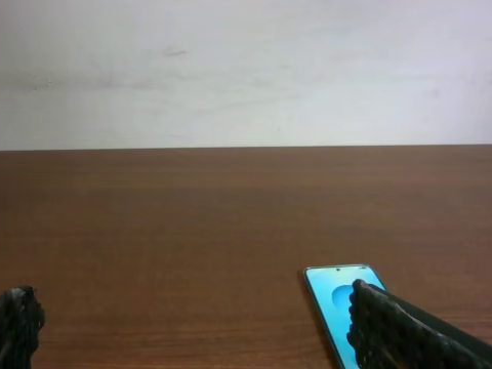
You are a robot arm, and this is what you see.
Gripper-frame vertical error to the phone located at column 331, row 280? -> down by 152 millimeters
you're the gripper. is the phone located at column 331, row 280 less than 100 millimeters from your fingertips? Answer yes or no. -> no
